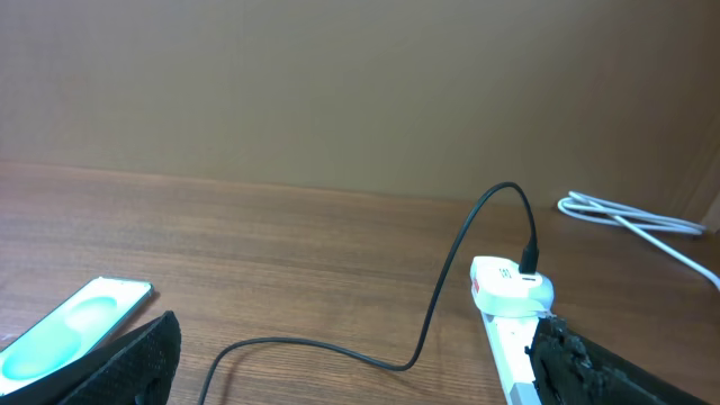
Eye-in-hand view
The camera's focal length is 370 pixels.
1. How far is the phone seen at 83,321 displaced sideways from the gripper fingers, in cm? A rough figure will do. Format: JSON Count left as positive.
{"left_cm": 25}
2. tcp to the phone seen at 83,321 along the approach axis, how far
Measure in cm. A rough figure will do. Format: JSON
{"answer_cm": 18}
